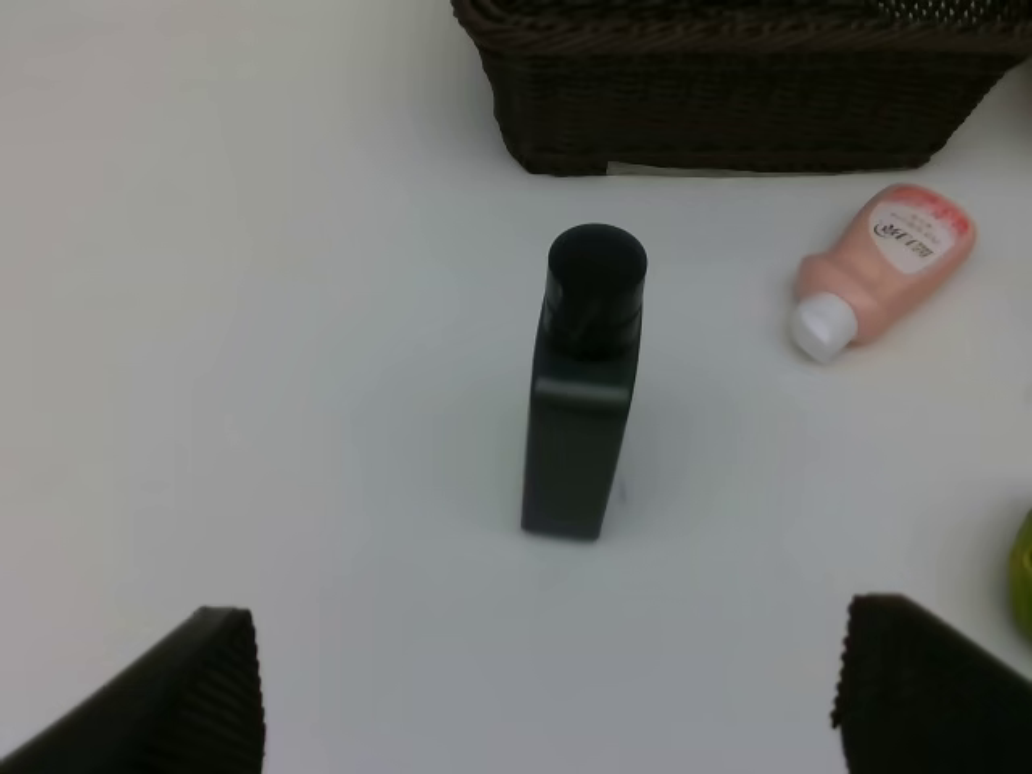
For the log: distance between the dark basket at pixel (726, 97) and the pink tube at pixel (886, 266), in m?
0.113 metres.
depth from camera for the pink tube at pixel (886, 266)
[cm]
46.2 centimetres.
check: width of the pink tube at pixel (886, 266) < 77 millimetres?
Yes.
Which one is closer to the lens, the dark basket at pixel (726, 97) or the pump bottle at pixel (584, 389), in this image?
The pump bottle.
